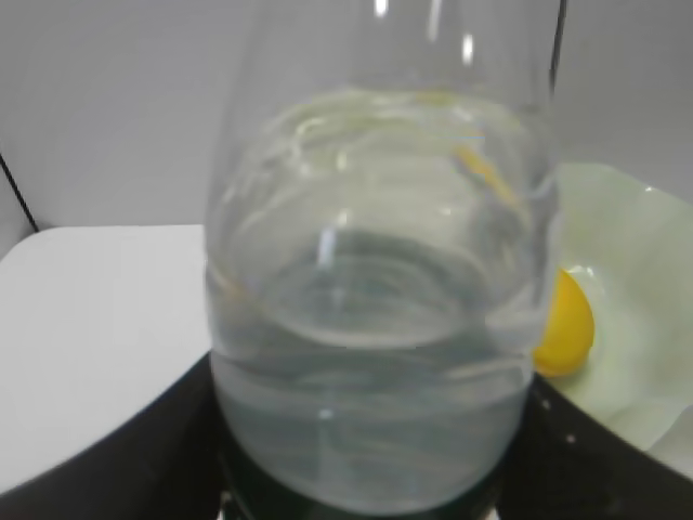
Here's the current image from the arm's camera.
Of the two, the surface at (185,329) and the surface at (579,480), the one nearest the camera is the surface at (579,480).
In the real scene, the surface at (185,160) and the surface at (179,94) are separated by 0.048 meters, point to point.
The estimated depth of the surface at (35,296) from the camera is 0.336 meters.
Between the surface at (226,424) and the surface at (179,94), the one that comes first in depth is the surface at (226,424).
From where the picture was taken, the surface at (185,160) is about 0.376 meters away.
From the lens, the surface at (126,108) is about 0.351 meters away.
